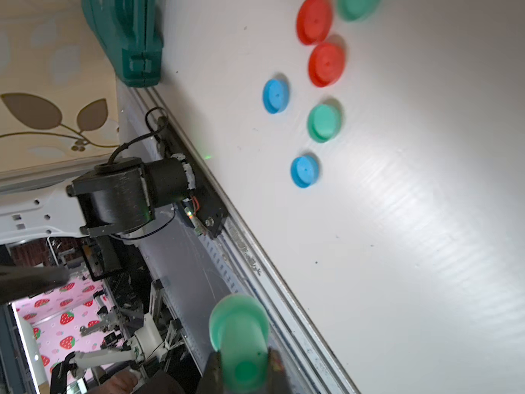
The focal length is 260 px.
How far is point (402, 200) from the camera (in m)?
0.169
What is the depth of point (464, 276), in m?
0.156
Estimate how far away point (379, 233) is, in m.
0.188
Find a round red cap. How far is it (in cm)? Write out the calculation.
Position in the image: (320, 24)
Edges: (296, 22), (332, 22)
Apparent span = 332 - 296 = 36 px
True span ≈ 2.6 cm
Depth = focal length × true span / apparent span = 260 × 2.6 / 36 = 18.8 cm
